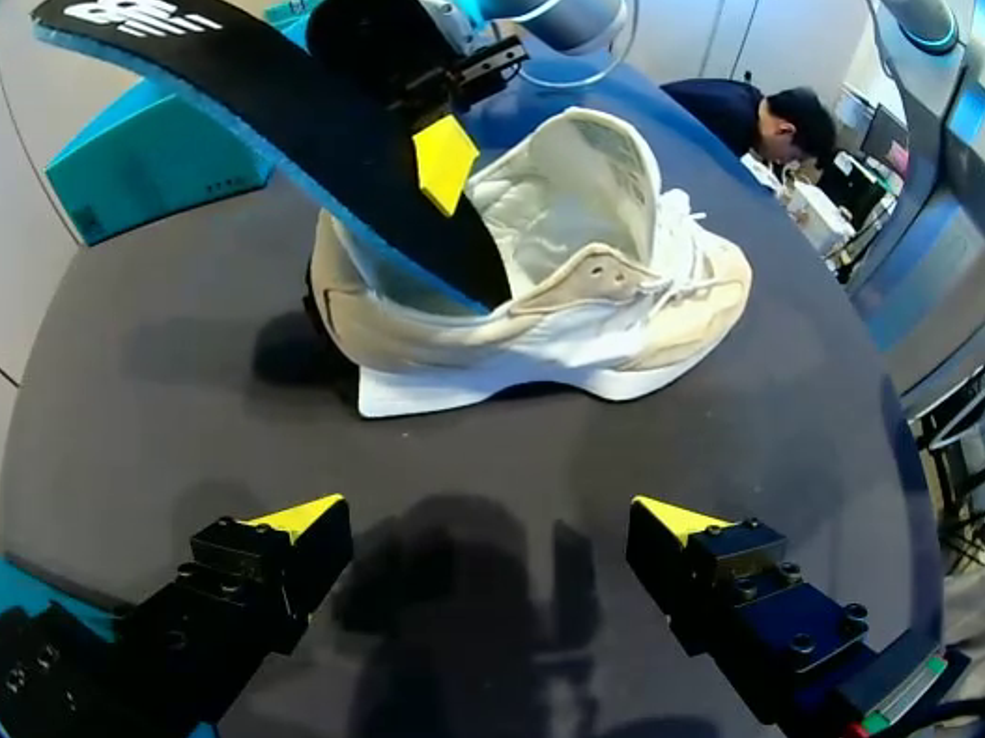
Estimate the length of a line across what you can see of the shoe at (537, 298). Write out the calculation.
Actual span ≈ 13.2 cm
Edge pixels: (483, 170), (574, 385)
Span in the image = √((574 - 483)² + (385 - 170)²) = 233 px
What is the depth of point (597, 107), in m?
0.49
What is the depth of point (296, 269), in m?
0.28
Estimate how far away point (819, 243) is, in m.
1.56
